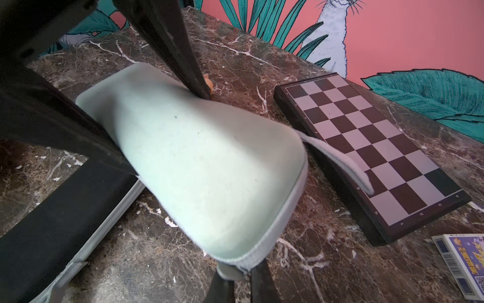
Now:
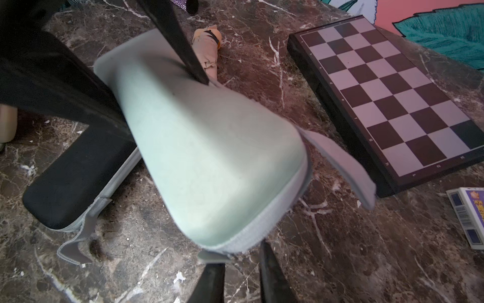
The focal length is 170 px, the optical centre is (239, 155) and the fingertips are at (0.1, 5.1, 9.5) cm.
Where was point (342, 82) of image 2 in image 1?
[326, 131]
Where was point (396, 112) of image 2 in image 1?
[376, 161]
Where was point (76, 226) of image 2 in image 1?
[39, 301]
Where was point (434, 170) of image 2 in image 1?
[418, 218]
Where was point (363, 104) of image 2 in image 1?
[346, 152]
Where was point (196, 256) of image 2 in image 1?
out of view
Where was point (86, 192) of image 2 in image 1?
[58, 256]
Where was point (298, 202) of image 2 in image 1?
[295, 255]
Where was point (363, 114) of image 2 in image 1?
[348, 163]
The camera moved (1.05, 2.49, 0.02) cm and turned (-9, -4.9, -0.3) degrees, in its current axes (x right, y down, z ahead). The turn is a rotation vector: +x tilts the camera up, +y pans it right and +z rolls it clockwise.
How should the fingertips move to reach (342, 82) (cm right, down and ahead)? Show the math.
In image 1: (326, 131)
Lens distortion: small, but non-square pixels can throw off triangulation
Depth by eye ≈ 25.2 cm
Right of the camera ≈ 15.3 cm
Down from the camera ≈ -10.2 cm
Offset = (right, down, depth) − fingertips = (15.3, -10.2, 25.2) − (0.1, 5.1, 9.5) = (15.2, -15.3, 15.7) cm
Is that point where the fingertips would close? no
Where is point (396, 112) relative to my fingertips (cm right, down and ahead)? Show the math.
In image 1: (376, 161)
Lens distortion: small, but non-square pixels can throw off triangulation
Depth by eye ≈ 22.8 cm
Right of the camera ≈ 21.1 cm
Down from the camera ≈ -5.4 cm
Offset = (right, down, depth) − fingertips = (21.1, -5.4, 22.8) − (0.1, 5.1, 9.5) = (21.0, -10.5, 13.3) cm
Is that point where the fingertips would close? no
